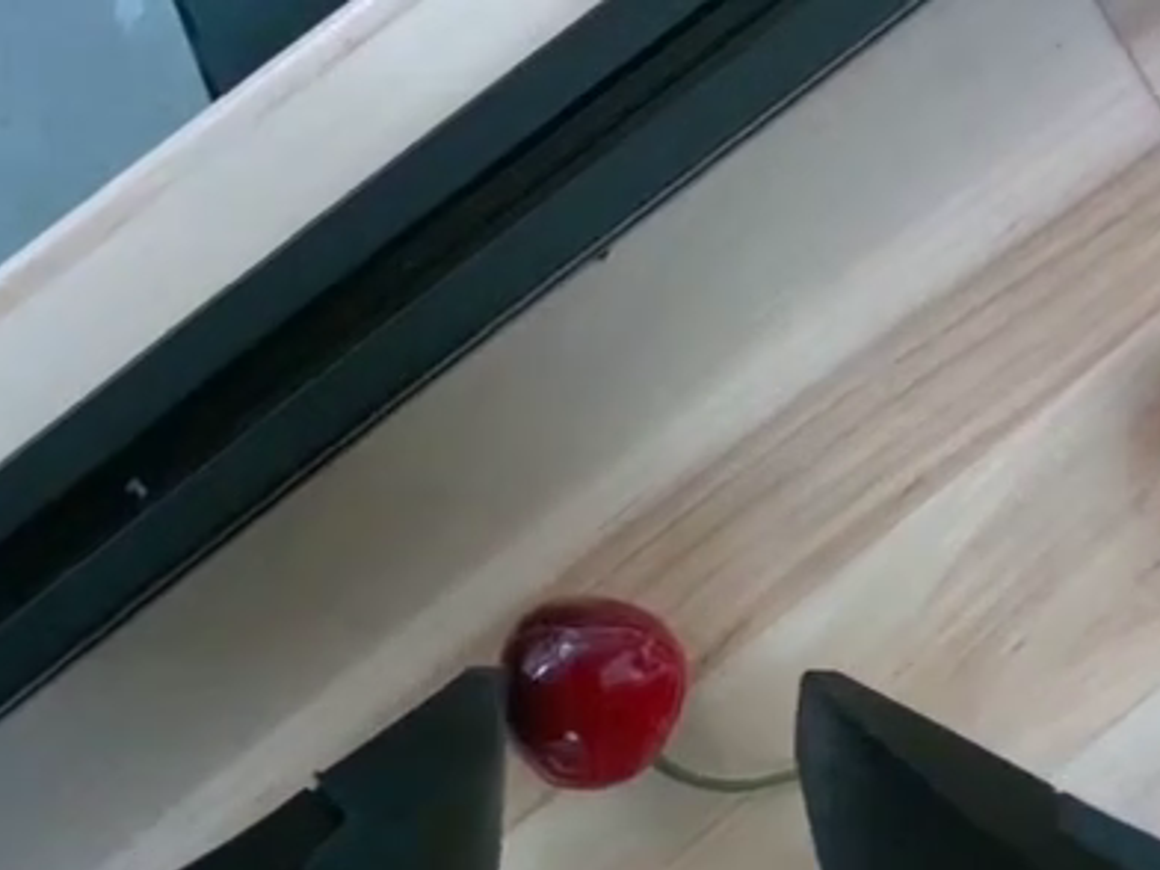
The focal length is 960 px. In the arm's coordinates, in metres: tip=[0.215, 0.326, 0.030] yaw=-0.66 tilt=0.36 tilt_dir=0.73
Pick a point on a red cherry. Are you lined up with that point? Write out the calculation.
Red cherry: at (596, 664)
Spot straight below the gripper: (651, 705)
Error right in the image ≈ -0.006 m
Error up in the image ≈ 0.005 m
Image right, in the arm's axes = (cos(yaw), sin(yaw)) = (cos(-0.66), sin(-0.66)) = (0.790, -0.613)
Image up, in the arm's axes = (-sin(yaw), cos(yaw)) = (0.613, 0.790)
Move = error right × image right + error up × image up = -0.006 × (0.790, -0.613) + 0.005 × (0.613, 0.790) = (-0.002, 0.008) m
Goal = tip + move = (0.215, 0.326) + (-0.002, 0.008) = (0.213, 0.334) m
Length of the move = √((-0.002)² + 0.008²) = 0.008 m
Lined up (within 0.02 m)? 0.008 < 0.02, so yes
